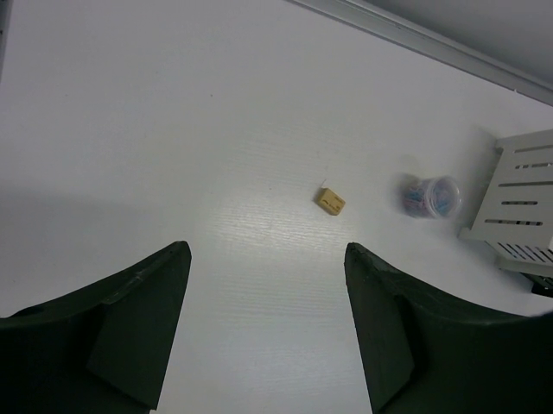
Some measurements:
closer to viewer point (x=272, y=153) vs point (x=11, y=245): Point (x=11, y=245)
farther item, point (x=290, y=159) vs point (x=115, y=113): Point (x=290, y=159)
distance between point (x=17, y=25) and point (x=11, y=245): 21 cm
